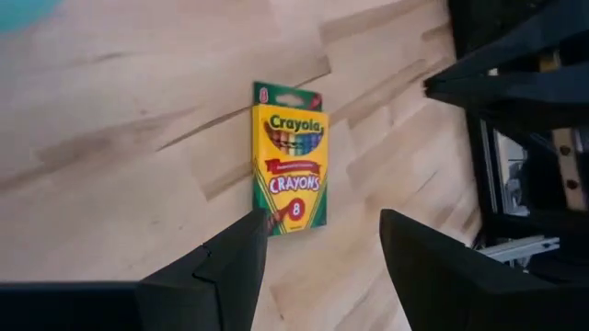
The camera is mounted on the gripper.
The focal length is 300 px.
1. How far must you still advance to be level with the mid-table crayon box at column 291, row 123?
12.9 cm
2. Gripper-to-mid-table crayon box alignment offset, please.
Left by 1.5 cm / up by 1.0 cm
